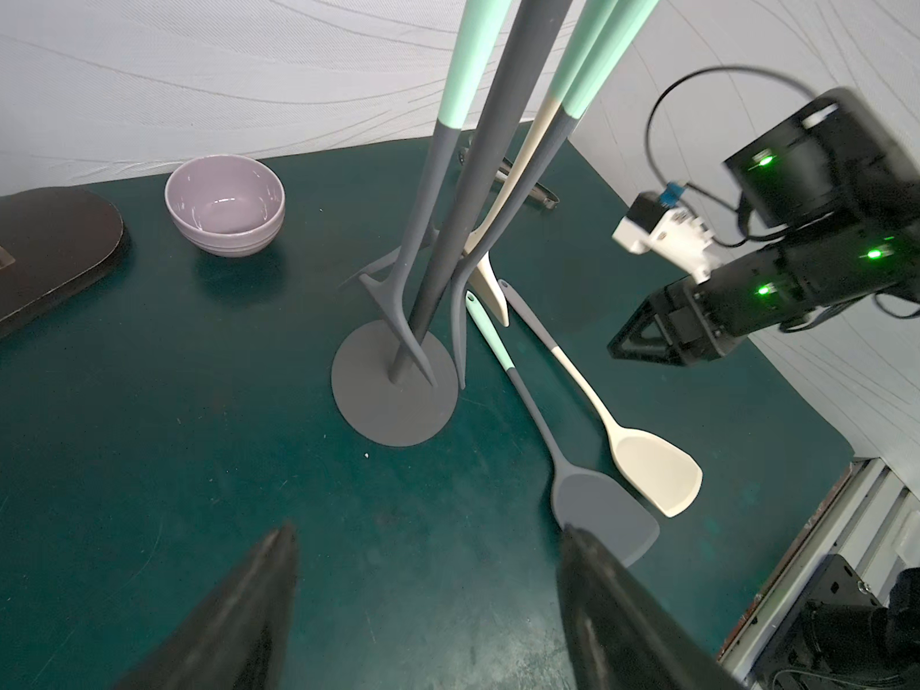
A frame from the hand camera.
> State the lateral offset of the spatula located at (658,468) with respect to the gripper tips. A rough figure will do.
Should be 253 mm right.
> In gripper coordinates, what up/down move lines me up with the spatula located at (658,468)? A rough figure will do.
For the arm to point straight at the spatula located at (658,468), its up/down shift in the gripper's frame is 227 mm down.
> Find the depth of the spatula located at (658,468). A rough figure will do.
The camera is 424 mm from the spatula located at (658,468).
